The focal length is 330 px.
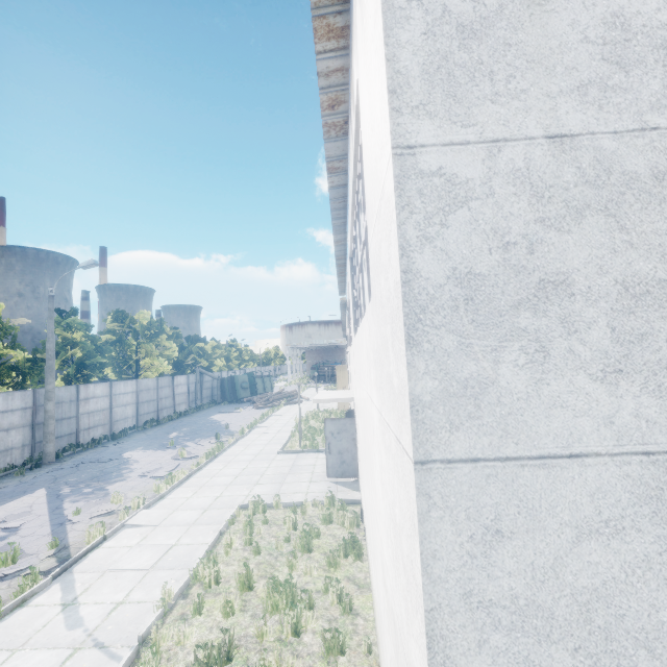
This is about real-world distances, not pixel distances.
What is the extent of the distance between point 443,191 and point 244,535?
968 cm

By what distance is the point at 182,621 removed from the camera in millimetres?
5324

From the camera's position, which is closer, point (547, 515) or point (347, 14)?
point (547, 515)

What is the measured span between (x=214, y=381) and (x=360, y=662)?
39409 mm

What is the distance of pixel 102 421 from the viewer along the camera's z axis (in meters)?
22.3

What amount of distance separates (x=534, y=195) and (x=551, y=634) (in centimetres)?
179

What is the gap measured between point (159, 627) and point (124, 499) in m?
7.20

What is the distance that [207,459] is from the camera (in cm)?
1572

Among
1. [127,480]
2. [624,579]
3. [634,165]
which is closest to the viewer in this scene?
[624,579]

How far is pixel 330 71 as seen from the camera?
414 cm

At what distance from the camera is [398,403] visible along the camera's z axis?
5.54ft

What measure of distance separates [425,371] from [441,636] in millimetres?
1044

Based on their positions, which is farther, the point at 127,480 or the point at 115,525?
the point at 127,480

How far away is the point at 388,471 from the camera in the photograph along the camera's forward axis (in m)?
2.34

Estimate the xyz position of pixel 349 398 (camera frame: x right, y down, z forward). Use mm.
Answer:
(575, 2318, 11867)

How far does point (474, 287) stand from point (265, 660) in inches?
237

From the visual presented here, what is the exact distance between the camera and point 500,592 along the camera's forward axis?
133cm

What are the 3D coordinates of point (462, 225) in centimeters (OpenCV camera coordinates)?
(56, -47, 145)

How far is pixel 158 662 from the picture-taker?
4660 millimetres

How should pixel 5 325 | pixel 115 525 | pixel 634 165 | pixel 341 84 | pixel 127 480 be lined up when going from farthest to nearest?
pixel 5 325, pixel 127 480, pixel 115 525, pixel 341 84, pixel 634 165

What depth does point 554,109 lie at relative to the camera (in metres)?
1.48

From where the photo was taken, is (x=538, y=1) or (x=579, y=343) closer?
(x=579, y=343)

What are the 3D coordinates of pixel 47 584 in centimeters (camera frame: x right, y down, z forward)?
(-599, 525, 698)
